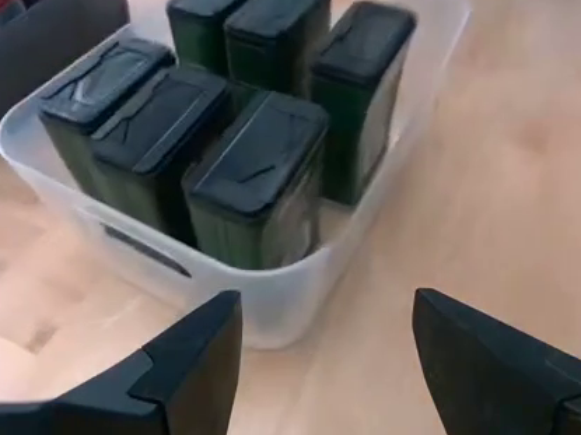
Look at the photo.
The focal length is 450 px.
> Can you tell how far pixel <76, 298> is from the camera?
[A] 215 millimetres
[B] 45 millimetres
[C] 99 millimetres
[A]
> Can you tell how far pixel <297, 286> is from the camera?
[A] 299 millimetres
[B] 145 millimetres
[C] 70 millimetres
[B]
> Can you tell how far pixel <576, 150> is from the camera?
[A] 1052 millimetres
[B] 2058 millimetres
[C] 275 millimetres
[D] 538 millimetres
[C]
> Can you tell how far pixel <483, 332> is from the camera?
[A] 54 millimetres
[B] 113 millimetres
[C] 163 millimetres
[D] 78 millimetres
[D]
